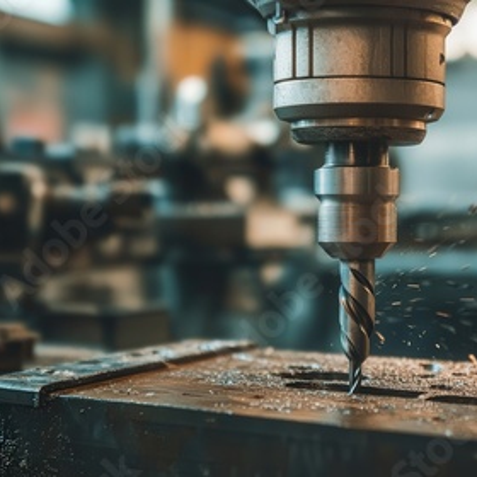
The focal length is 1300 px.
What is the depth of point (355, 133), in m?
0.711
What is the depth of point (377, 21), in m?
0.695
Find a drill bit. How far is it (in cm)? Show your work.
Location: (356, 314)
Edge pixels: (353, 392), (358, 261)
Span in the image = sqrt((358 - 353)^2 + (392 - 261)^2) = 131 px
Actual span: about 7.4 cm
Depth = focal length * actual span / span in the image = 1300 * 7.4 / 131 = 73.4 cm
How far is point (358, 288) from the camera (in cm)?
73.6
